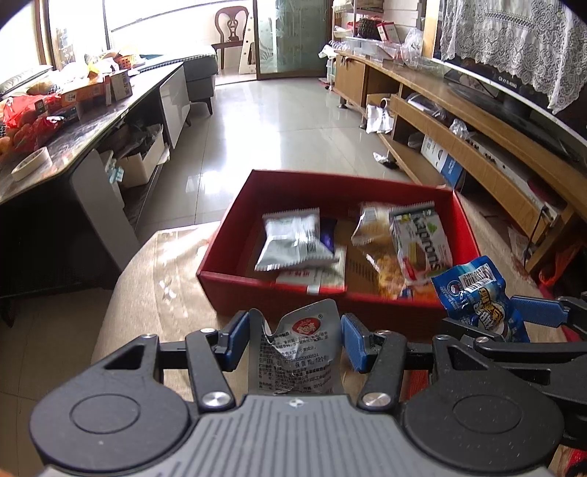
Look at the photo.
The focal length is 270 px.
**Give me the depth of the spot at (486, 95). In mm, please. Number only.**
695

**How far away does the spot at (349, 215) sit from the point where this was shot, in mm? Number only.**
371

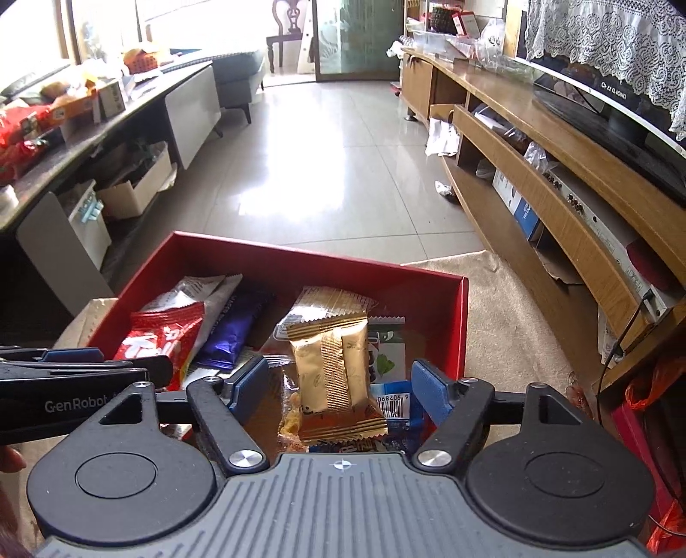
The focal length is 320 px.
**Give me the depth of the spot at (415, 318). In mm, please. Number only.**
269

**How far away does the spot at (331, 110) sit from the point where this was shot, in mm? Number only.**
1550

